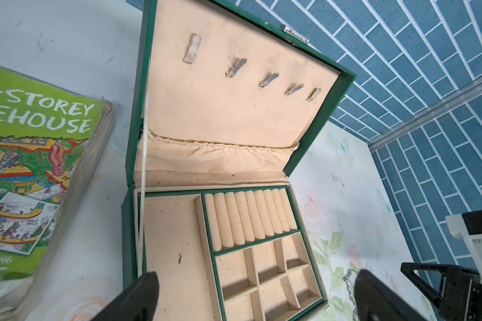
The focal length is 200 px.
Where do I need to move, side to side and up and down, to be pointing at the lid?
0.013 m left, 0.054 m up
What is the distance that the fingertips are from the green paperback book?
0.244 m
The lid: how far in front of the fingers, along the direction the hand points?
0.154 m
